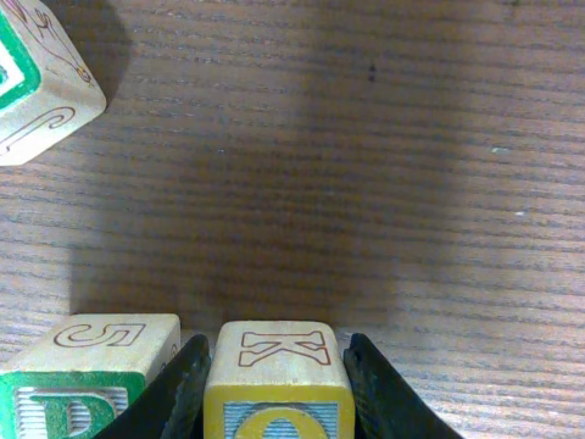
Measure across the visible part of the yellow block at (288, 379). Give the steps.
Physical span ≈ 2.7 cm
Endpoints: (206, 379), (347, 379)
Span in the image = 347 - 206 = 141 px
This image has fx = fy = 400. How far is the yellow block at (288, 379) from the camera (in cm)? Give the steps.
Depth = focal length · physical span / span in the image = 400 · 2.7 / 141 = 7.7 cm
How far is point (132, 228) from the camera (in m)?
0.103
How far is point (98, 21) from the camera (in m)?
0.096
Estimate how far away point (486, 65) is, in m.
0.098
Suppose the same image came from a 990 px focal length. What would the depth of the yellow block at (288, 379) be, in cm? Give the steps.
Depth = focal length · physical span / span in the image = 990 · 2.7 / 141 = 19.0 cm
